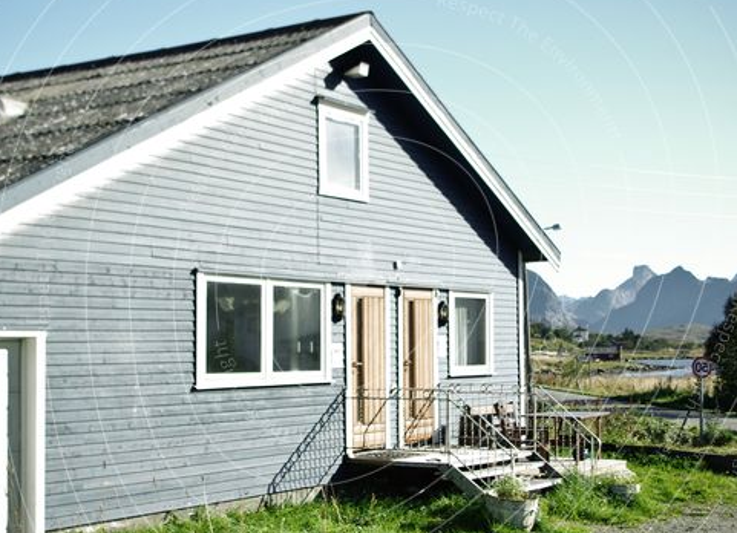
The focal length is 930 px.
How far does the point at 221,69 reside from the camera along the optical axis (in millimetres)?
11144

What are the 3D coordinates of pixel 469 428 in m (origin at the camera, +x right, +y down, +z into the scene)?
(1.51, 2.41, 13.77)

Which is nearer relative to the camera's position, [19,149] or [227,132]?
[19,149]

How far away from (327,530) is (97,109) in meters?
5.16

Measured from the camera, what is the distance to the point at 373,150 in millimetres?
13095

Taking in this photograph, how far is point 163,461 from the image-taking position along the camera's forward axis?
978cm

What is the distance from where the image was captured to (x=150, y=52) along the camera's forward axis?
43.3 ft

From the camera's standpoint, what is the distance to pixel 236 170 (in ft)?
35.7

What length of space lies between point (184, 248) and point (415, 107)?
15.7 feet

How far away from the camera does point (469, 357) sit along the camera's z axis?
583 inches

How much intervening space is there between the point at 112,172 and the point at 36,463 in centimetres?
297

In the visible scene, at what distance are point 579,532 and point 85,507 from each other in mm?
5104

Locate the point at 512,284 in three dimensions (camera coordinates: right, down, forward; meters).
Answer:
(2.44, 0.30, 15.85)

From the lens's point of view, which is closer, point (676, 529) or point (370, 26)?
point (676, 529)

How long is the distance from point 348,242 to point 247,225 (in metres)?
1.90

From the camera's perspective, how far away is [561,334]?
17063mm

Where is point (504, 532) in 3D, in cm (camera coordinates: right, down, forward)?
(146, 285, 985)

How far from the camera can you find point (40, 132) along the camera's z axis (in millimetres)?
9680

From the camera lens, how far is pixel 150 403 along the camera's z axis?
383 inches

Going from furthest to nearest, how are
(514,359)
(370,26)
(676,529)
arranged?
(514,359) → (370,26) → (676,529)

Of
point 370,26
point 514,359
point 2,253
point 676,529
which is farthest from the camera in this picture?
point 514,359

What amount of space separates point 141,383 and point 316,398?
2.85m

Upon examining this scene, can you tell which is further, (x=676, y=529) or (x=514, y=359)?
(x=514, y=359)
